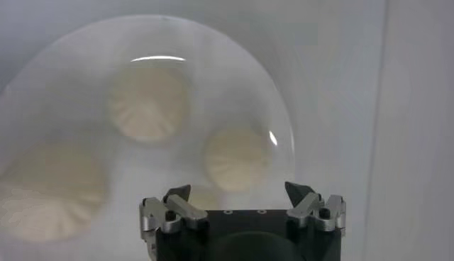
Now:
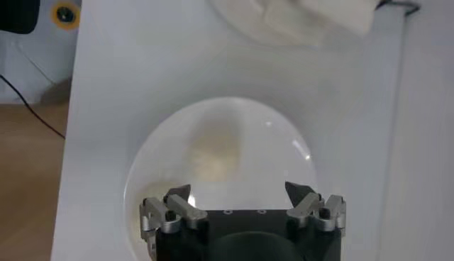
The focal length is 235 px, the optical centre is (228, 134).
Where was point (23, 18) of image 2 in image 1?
out of view
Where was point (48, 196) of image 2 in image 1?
out of view
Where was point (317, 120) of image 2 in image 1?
[294, 68]
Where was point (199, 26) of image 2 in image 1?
out of view
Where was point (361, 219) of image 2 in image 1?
[346, 196]
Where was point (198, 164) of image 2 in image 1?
[126, 118]
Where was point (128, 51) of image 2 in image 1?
out of view
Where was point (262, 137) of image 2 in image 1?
[221, 83]
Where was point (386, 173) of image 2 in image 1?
[373, 140]
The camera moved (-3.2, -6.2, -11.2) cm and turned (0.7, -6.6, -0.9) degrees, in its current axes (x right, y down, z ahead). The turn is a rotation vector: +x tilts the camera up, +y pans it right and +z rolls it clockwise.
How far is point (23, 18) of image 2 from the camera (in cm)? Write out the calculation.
Match in image 1: out of view, so can't triangulate
Depth by eye ≈ 69.9 cm
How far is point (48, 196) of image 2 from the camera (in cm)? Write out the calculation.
Match in image 1: out of view, so can't triangulate
Depth by eye ≈ 97.6 cm
